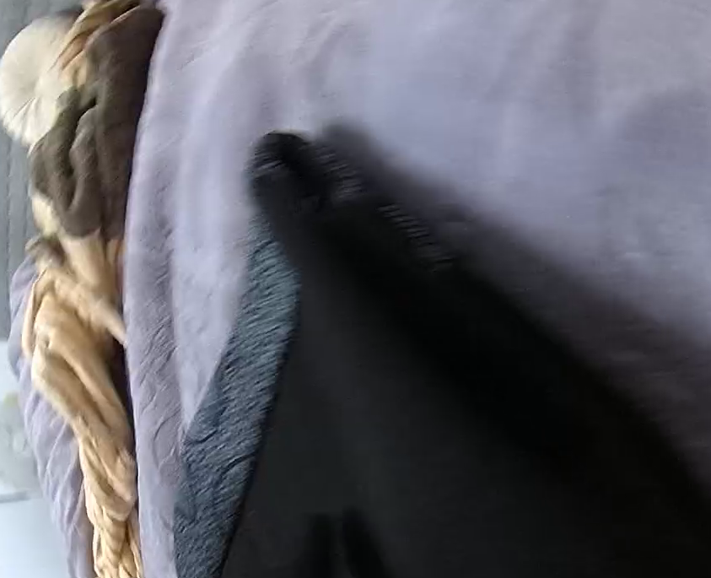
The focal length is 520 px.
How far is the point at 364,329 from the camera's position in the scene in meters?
0.092

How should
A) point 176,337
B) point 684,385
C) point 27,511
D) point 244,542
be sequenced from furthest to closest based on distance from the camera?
point 27,511
point 176,337
point 244,542
point 684,385

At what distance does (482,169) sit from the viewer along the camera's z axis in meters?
0.089

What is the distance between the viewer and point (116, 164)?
464 millimetres

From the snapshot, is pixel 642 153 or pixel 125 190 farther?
pixel 125 190

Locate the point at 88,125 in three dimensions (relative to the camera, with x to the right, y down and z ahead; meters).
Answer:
(-0.273, -0.177, 0.463)

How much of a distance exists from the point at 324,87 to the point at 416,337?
0.284ft

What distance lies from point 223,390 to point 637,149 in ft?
0.474

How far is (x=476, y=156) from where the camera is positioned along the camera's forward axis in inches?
3.56

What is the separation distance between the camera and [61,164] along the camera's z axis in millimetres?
481

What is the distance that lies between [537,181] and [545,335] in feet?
0.082

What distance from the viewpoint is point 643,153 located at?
2.44 inches

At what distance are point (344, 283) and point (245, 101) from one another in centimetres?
11.6

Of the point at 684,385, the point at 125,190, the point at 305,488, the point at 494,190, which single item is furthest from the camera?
the point at 125,190

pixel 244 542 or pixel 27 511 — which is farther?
pixel 27 511

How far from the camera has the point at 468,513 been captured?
0.233 ft

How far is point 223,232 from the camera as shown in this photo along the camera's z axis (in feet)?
0.648

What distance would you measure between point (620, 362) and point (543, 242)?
23 millimetres

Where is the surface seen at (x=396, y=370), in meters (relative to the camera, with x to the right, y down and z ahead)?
(0.007, 0.013, 0.085)

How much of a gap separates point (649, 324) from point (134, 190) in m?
0.288

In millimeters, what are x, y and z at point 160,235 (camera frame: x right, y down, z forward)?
(-103, -31, 262)

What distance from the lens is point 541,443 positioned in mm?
65

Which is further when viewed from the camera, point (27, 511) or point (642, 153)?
point (27, 511)
